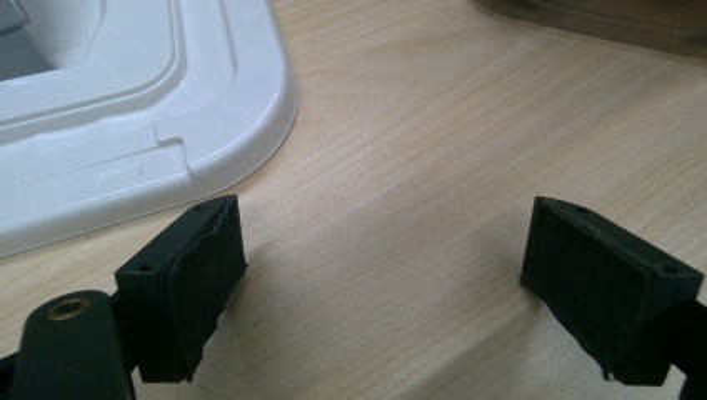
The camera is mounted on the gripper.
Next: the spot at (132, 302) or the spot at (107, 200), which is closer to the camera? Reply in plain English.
Looking at the spot at (132, 302) and the spot at (107, 200), what sits nearer the lens is the spot at (132, 302).

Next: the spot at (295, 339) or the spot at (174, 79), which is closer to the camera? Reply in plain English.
Looking at the spot at (295, 339) and the spot at (174, 79), what sits nearer the lens is the spot at (295, 339).

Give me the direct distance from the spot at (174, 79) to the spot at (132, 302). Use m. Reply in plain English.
In the real scene, the spot at (174, 79) and the spot at (132, 302) are separated by 0.092 m, point to point.

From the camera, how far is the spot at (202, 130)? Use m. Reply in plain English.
Measured from the camera, the spot at (202, 130) is 0.110 m away.

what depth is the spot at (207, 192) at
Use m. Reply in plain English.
As far as I can tell, the spot at (207, 192) is 0.112 m from the camera.

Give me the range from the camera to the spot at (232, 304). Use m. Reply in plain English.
The spot at (232, 304) is at a depth of 0.099 m.

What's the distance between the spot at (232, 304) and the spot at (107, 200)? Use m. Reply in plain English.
The estimated distance from the spot at (107, 200) to the spot at (232, 304) is 0.047 m.

